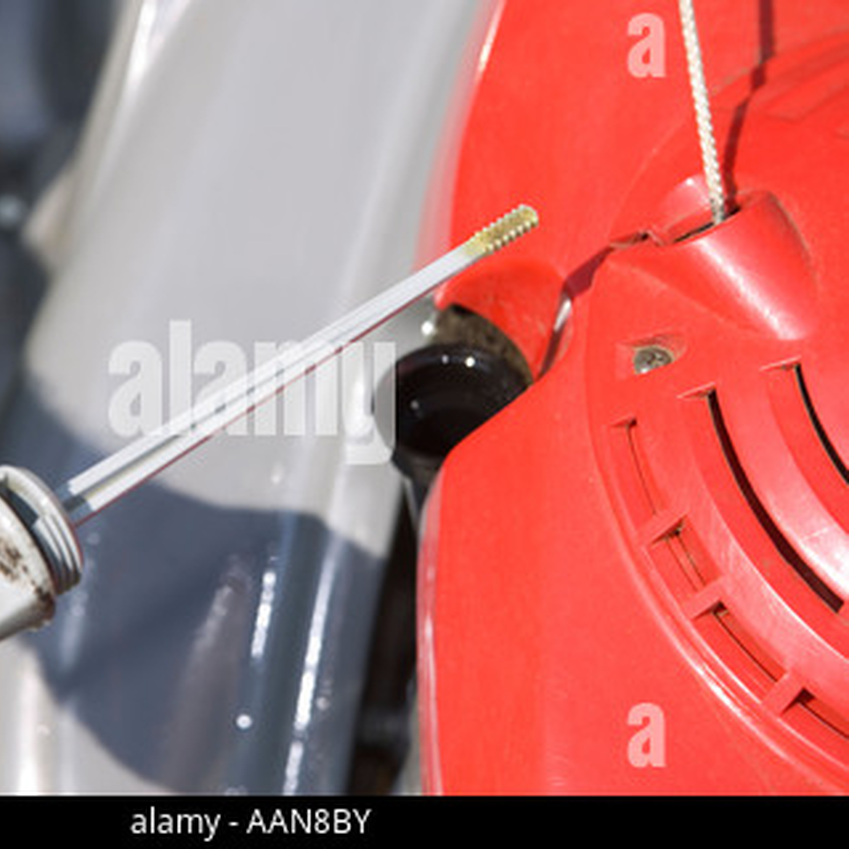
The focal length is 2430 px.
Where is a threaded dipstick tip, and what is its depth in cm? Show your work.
Location: (505, 232)
Opposite edges: (470, 248), (537, 213)
Size in pixels = √((537 − 470)² + (248 − 213)²) = 76 px
Real size ≈ 1.6 cm
Distance from the camera = focal length × real size / size in pixels = 2430 × 1.6 / 76 = 51.2 cm
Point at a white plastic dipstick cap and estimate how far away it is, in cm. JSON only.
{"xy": [9, 555], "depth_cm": 49.4}
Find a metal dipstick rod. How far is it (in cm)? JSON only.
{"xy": [54, 516], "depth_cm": 48.8}
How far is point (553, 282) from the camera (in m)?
0.530
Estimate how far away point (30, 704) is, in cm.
61.2
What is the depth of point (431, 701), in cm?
51.9
